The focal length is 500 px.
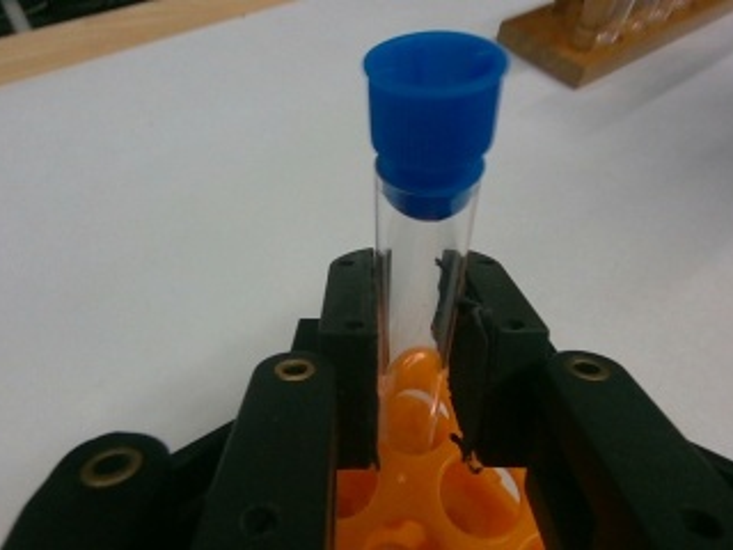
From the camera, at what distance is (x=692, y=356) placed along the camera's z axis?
0.632ft

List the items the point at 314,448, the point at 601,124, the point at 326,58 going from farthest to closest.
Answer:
the point at 326,58 > the point at 601,124 > the point at 314,448

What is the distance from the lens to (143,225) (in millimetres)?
218

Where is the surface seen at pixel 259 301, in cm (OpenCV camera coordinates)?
(-4.2, 1.0, 19.7)

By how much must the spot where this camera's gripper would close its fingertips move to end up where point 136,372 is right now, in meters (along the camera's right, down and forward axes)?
(-0.091, 0.027, 0.062)

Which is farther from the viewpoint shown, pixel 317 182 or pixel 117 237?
pixel 317 182

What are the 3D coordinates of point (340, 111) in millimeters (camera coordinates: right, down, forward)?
(-15, -91, 277)

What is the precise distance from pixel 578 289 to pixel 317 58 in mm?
211

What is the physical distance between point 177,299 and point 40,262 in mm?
62

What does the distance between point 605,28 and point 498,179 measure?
147 mm

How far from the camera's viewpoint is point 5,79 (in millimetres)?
314

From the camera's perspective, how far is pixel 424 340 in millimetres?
79

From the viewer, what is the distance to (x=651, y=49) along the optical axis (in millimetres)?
336

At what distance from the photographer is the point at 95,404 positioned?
16.8 cm

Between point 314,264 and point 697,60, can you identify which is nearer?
point 314,264

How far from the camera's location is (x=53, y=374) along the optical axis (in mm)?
174

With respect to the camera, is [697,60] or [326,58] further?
[697,60]

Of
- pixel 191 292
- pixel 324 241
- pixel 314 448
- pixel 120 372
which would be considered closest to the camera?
pixel 314 448

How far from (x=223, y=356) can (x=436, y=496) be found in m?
0.108

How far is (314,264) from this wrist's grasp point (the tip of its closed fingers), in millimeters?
102

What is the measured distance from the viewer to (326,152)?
0.255m

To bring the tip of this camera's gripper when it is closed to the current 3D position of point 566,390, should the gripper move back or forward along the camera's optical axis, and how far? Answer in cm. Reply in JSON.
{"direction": "back", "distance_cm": 5.3}

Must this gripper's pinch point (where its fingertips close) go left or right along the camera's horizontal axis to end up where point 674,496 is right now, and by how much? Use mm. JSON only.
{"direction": "right", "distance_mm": 19}

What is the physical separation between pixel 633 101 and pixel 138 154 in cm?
28.3

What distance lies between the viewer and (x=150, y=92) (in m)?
0.278

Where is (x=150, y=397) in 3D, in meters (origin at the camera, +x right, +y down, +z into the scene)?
(-0.075, 0.042, 0.171)

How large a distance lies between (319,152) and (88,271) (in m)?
0.121
